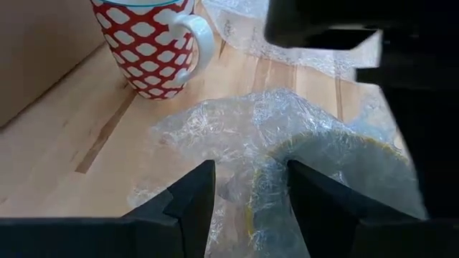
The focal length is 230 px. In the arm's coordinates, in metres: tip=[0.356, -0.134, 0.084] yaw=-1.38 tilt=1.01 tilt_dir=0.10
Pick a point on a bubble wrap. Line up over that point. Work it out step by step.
Bubble wrap: at (238, 15)
Going straight down, the gripper lands at: (230, 224)
Gap right in the picture ≈ 0.012 m
Gap up in the picture ≈ 0.307 m
Picture right, in the arm's axes = (cos(yaw), sin(yaw)) = (cos(-1.38), sin(-1.38)) = (0.190, -0.982)
Picture up, in the arm's axes = (-sin(yaw), cos(yaw)) = (0.982, 0.190)
Move = gap right × picture right + gap up × picture up = 0.012 × (0.190, -0.982) + 0.307 × (0.982, 0.190) = (0.304, 0.047) m
Target = tip + move = (0.356, -0.134) + (0.304, 0.047) = (0.660, -0.087) m
Length of the move = √(0.304² + 0.047²) = 0.308 m
Lined up before moving (within 0.02 m)? 0.308 ≥ 0.02, so no
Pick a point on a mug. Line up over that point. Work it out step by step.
Mug: at (150, 28)
Going straight down, the gripper lands at: (230, 224)
Gap right in the picture ≈ -0.070 m
Gap up in the picture ≈ 0.114 m
Picture right, in the arm's axes = (cos(yaw), sin(yaw)) = (cos(-1.38), sin(-1.38)) = (0.190, -0.982)
Picture up, in the arm's axes = (-sin(yaw), cos(yaw)) = (0.982, 0.190)
Move = gap right × picture right + gap up × picture up = -0.070 × (0.190, -0.982) + 0.114 × (0.982, 0.190) = (0.099, 0.090) m
Target = tip + move = (0.356, -0.134) + (0.099, 0.090) = (0.455, -0.044) m
Length of the move = √(0.099² + 0.090²) = 0.134 m
Lined up before moving (within 0.02 m)? 0.134 ≥ 0.02, so no
